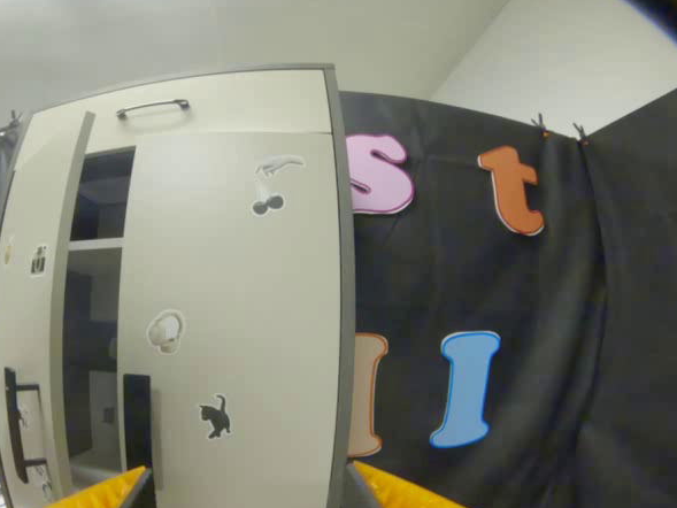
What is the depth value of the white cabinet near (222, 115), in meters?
around 0.465 m
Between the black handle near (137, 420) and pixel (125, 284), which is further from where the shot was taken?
pixel (125, 284)
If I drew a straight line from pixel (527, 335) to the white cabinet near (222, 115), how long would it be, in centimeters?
around 83.1 cm
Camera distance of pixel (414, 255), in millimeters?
around 805 mm
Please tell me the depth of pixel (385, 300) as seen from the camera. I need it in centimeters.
around 77.6 cm
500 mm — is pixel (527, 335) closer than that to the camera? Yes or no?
no
